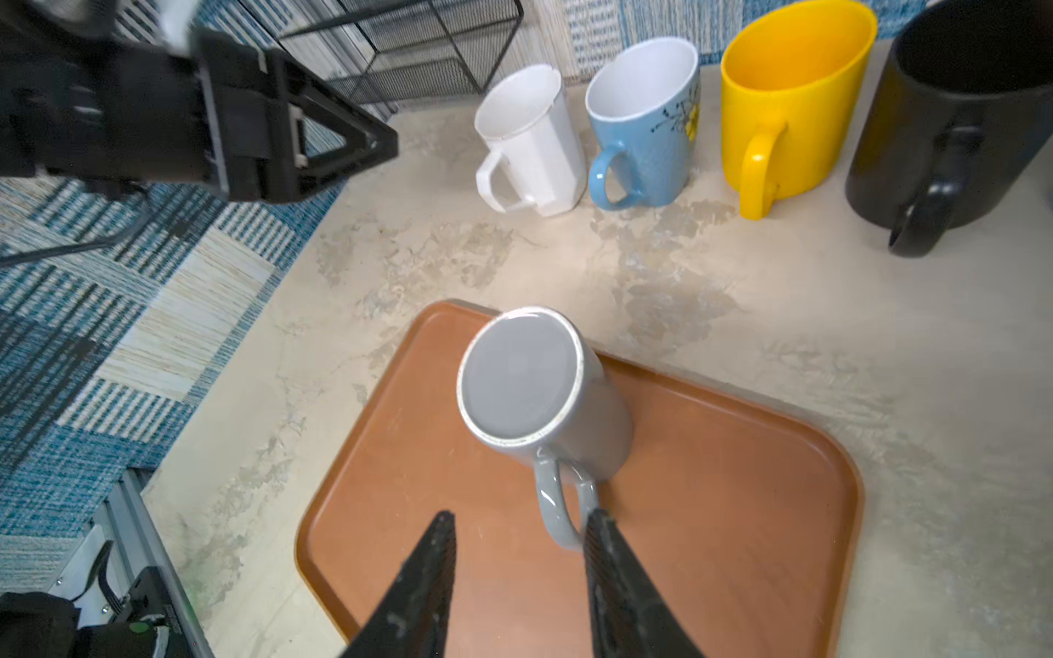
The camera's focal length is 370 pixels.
Hey, can you tell me if the white mug @ [528, 133] is narrower than 0.039 metres? Write 1 for yes and 0 for no. -> 0
Hey, quick question: would the blue floral mug @ [652, 168] be too wide for the gripper if the fingers open to 0.1 metres? Write 1 for yes and 0 for no. -> 0
Direction in the image for moving the blue floral mug @ [652, 168] to the yellow mug @ [795, 60]? Answer up or down. -> up
Which horizontal direction does the yellow mug @ [795, 60] take toward the white mug @ [528, 133] in this image, right or left? -> left
Taking the orange tray @ [732, 497] as reference, does the white mug @ [528, 133] lie to the right or left of it in the picture? -> left
Using the handle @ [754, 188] as the anchor, say whether the white mug @ [528, 133] is right or left of it in the image. -> left
in the picture, is the handle down or up relative to the yellow mug @ [795, 60]? -> down
